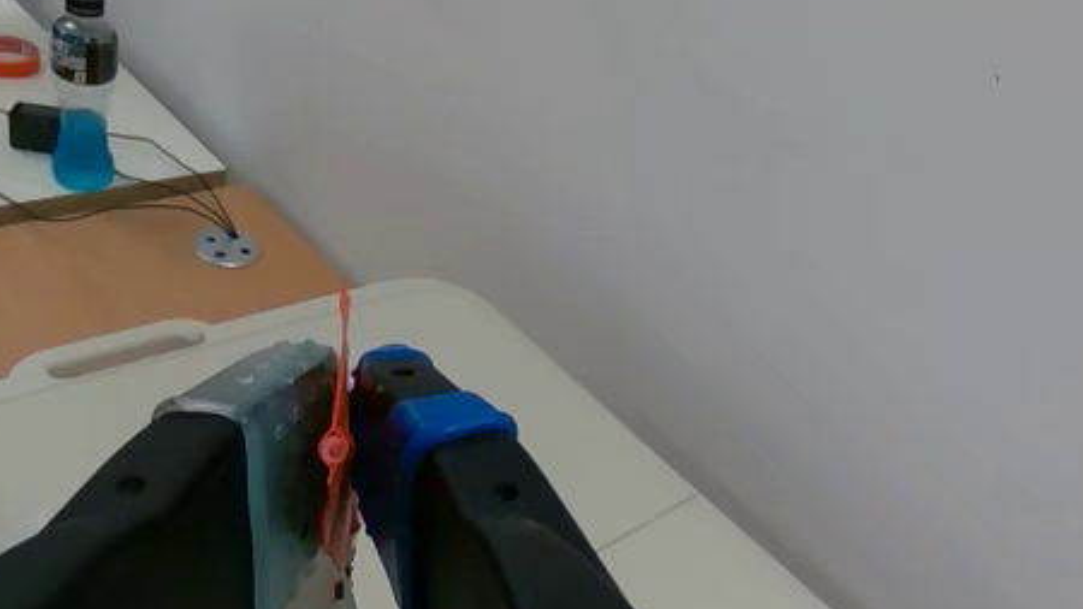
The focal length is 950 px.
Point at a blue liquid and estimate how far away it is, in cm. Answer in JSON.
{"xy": [83, 162], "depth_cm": 108.0}
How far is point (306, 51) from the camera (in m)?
1.013
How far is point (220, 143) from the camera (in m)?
1.201
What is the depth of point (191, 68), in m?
1.198
